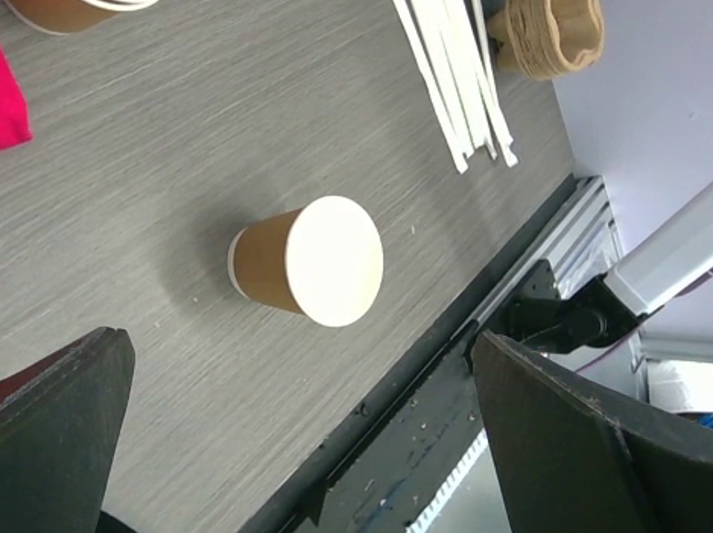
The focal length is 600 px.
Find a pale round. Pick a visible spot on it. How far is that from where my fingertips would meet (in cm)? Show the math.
Where the fingertips would meet: pixel (301, 339), depth ≈ 14.9 cm
Pale round: pixel (335, 254), depth ≈ 40.4 cm
Ahead = object depth - fingertip depth = 40.4 - 14.9 = 25.5 cm
Right of the fingertips ≈ 1.7 cm
Down from the fingertips ≈ -2.6 cm
Distance = √(ahead² + right² + down²) = √(25.5² + 1.7² + (-2.6)²) = 25.7 cm
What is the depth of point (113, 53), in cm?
40.0
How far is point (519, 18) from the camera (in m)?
0.634
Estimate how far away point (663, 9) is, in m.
0.697
